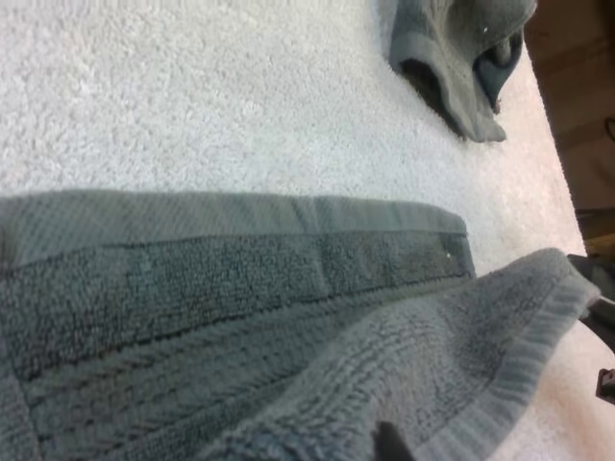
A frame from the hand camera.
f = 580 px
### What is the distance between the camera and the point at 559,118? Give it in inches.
About 48.9 inches.

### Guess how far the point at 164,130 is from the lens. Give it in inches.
About 9.2 inches.

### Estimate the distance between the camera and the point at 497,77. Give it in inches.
About 19.0 inches.

